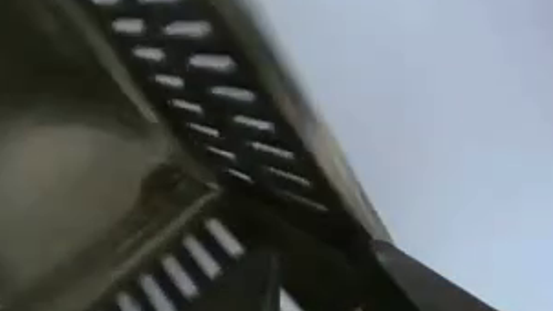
Operator: Say whether the surface at (61, 302) is located less than 200 millimeters from the camera that shot this.
Robot: yes
Operator: What is the depth value of the surface at (125, 264) in millimeters? Tell me briefly.
Robot: 143 millimeters, roughly.
Operator: How far is the surface at (132, 85) located from the surface at (220, 207) in millimeters? Tell me briefly.
Robot: Just about 36 millimeters.
Operator: The surface at (132, 85) vs the surface at (431, 289), which is nearer the lens? Tell me briefly.
Robot: That would be the surface at (431, 289).
Operator: What's the depth to the surface at (445, 42) in millimeters? Tell me briefly.
Robot: 160 millimeters.
